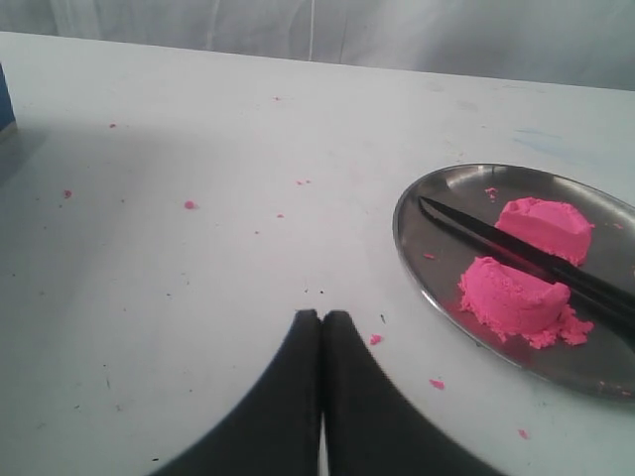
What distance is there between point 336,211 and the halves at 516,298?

17.1 centimetres.

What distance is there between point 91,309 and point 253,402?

27.5 centimetres.

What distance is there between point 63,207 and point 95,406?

19.2 centimetres.

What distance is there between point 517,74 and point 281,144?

55.0 centimetres.

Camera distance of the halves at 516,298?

34.1 centimetres.

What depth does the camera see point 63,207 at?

39.6 centimetres.

